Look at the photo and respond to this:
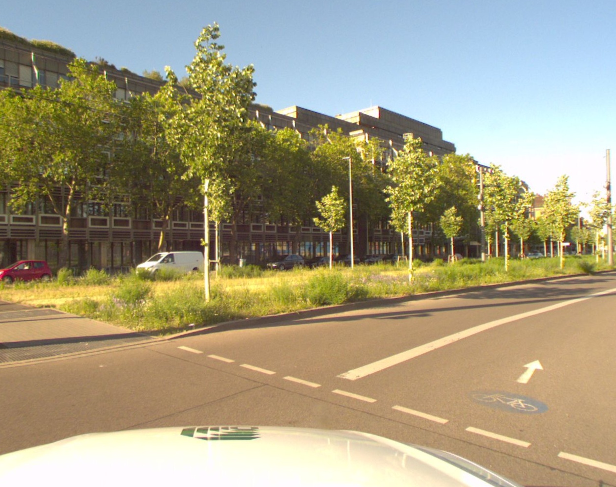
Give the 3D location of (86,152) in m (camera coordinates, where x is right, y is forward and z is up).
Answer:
(-18.78, 37.33, 7.66)

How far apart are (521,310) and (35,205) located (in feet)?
130

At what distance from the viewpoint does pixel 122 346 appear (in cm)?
677

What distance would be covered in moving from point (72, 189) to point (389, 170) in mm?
29420

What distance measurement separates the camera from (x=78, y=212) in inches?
1723

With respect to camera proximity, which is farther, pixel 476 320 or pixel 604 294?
pixel 604 294

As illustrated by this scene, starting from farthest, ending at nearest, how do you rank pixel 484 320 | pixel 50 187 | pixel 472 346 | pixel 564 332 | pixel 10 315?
pixel 50 187 > pixel 484 320 > pixel 564 332 > pixel 10 315 > pixel 472 346

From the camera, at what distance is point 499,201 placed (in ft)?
86.7

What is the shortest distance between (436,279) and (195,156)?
1065 centimetres

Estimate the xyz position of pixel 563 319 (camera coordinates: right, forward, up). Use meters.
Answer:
(5.50, 12.04, -1.67)

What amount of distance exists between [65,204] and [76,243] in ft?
17.6

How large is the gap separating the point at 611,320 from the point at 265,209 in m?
47.6

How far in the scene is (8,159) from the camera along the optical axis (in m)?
31.2

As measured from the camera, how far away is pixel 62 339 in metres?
6.91

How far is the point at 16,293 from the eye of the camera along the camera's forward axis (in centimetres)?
1405

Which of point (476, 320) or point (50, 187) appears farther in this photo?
point (50, 187)

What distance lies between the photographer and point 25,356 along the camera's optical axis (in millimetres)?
5794

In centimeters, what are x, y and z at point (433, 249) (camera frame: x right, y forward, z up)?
(1951, 8422, -101)

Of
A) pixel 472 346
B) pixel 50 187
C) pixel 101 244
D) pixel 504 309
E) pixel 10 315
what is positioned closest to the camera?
pixel 472 346

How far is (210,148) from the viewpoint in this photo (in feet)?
32.9

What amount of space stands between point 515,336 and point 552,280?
1914 centimetres

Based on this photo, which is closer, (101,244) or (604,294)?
(604,294)

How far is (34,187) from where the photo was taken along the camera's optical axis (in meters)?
35.6
